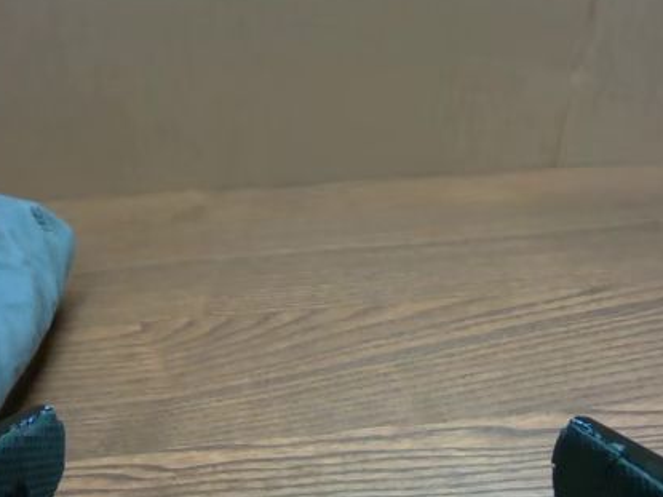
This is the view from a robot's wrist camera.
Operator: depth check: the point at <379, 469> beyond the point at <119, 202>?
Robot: No.
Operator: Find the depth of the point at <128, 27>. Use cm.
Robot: About 50.5 cm from the camera.
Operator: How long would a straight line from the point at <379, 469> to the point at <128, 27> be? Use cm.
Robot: Around 46.4 cm, point to point.
